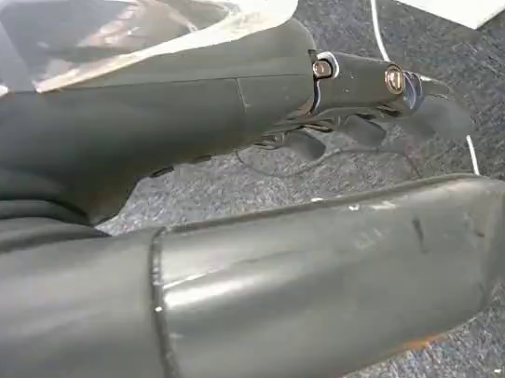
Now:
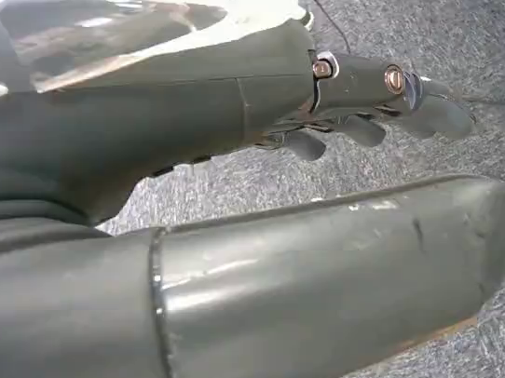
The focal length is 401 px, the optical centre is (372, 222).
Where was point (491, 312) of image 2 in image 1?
hidden
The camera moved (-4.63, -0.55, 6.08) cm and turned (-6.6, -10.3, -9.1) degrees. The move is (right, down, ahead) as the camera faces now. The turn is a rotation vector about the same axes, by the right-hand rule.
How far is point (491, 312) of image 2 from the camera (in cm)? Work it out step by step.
Match in image 1: hidden, so can't triangulate
Estimated depth ≈ 60.6 cm
